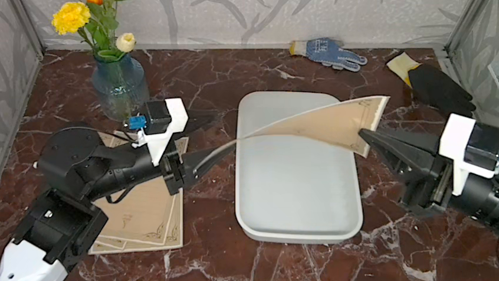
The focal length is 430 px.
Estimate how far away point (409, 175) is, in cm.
47.4
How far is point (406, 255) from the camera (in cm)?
86.6
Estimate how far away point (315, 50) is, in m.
1.207
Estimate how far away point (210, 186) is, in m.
0.965
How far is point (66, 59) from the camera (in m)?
1.223
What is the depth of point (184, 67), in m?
1.195
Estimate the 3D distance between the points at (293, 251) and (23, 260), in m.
0.552
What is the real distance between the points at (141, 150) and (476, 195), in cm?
37.4
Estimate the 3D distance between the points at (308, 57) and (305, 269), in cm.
56.6
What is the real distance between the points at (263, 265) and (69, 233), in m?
0.476
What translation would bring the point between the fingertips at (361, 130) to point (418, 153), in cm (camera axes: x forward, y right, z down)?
-3.9, 4.6, 2.0
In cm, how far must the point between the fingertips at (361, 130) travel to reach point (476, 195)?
12.7
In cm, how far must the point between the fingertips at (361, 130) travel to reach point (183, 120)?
20.2
